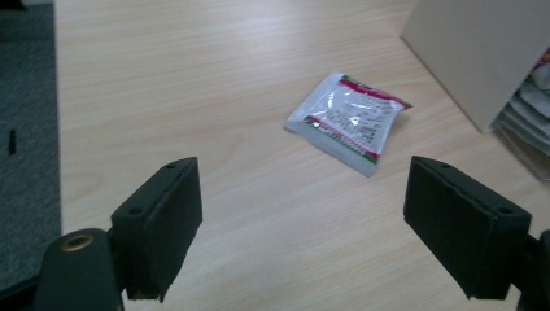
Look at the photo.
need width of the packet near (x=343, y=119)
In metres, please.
about 0.066 m
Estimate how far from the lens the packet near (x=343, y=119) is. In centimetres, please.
about 20.4 cm
